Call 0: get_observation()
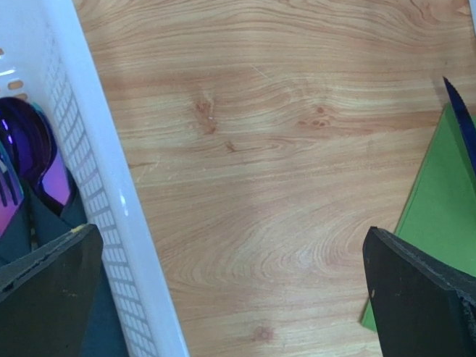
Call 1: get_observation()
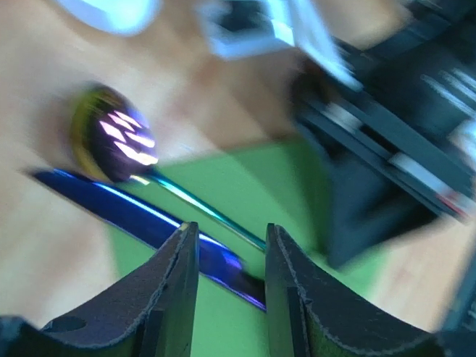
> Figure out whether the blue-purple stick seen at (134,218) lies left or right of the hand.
left
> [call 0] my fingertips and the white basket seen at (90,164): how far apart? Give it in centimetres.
13.5 cm
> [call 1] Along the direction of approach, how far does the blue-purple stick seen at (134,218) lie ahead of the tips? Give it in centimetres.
5.1 cm
